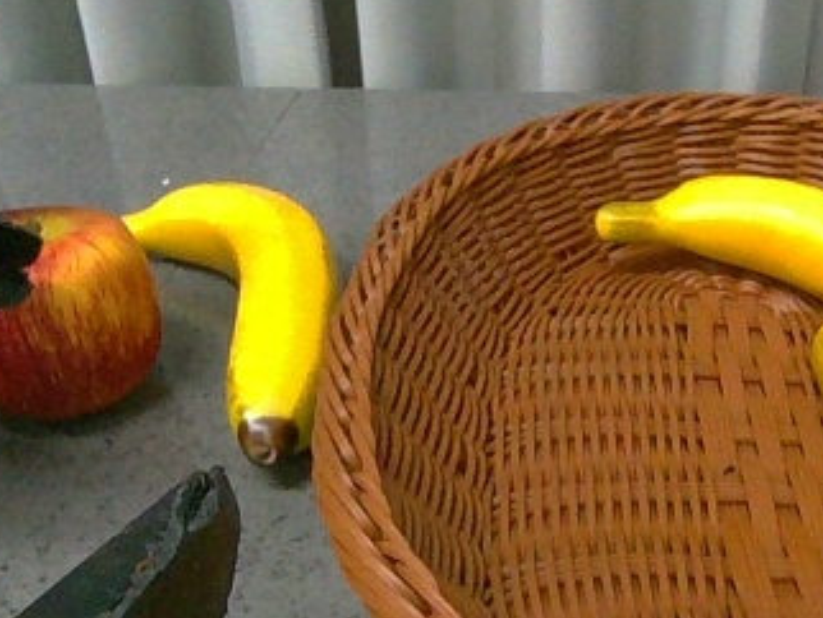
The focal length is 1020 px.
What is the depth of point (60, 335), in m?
0.329
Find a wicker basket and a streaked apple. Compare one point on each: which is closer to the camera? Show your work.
Wicker basket: at (604, 519), depth ≈ 29.9 cm
Streaked apple: at (70, 351), depth ≈ 33.3 cm
Depths: 29.9 < 33.3
Closer to the camera: wicker basket
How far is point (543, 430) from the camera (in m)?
0.334
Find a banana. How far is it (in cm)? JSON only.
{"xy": [241, 231], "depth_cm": 40.5}
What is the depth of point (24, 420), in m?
0.358
